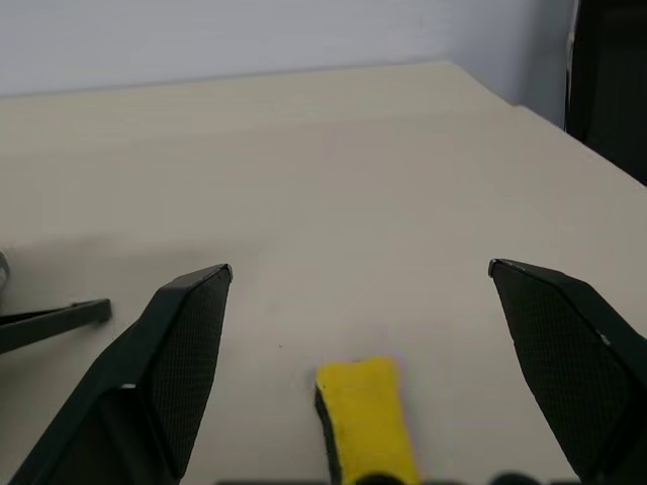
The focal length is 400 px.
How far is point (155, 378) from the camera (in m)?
0.061
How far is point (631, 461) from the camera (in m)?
0.062
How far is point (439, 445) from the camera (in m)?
0.155
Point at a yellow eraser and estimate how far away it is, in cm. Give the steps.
Location: (364, 415)
Opposite edges: (325, 434), (402, 418)
Size in pixels = sqrt((402 - 325)^2 + (434 - 418)^2) = 79 px
True size: about 3.2 cm
Distance from the camera = focal length * true size / size in pixels = 400 * 3.2 / 79 = 16.2 cm
